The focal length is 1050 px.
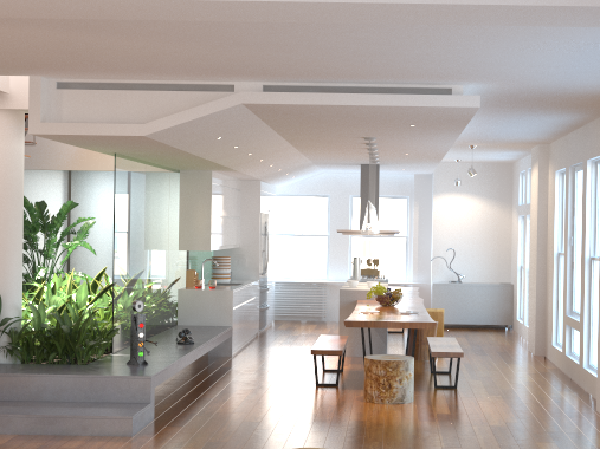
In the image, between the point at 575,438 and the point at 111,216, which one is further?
the point at 111,216

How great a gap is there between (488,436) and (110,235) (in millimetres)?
7047

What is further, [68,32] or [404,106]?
[404,106]

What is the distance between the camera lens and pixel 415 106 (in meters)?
7.93

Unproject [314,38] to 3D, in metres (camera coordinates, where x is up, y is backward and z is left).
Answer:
(1.09, -6.18, -0.09)

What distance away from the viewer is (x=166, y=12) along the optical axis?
516 centimetres

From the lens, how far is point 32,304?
33.9 feet

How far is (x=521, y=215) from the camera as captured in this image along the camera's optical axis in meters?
16.0

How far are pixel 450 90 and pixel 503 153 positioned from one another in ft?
23.0

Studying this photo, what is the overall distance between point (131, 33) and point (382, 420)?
4040mm

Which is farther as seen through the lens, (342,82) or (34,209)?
(34,209)

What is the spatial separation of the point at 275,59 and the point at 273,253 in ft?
33.9

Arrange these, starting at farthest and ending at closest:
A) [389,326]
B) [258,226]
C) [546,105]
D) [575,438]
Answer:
1. [258,226]
2. [389,326]
3. [546,105]
4. [575,438]

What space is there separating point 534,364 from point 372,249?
19.5 ft

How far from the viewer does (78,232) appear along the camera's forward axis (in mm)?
12970

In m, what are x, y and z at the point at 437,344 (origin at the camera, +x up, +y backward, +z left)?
(-1.26, -10.94, -1.44)

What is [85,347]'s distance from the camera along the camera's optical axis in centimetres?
918

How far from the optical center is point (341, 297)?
13.0m

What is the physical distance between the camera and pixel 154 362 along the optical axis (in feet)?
31.0

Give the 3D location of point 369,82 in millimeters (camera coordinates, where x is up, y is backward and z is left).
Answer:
(1081, -7956, -532)

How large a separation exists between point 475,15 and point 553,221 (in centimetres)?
807

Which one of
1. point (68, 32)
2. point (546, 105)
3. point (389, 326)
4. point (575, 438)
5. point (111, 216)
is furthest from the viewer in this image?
point (111, 216)

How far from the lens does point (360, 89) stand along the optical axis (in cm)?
810
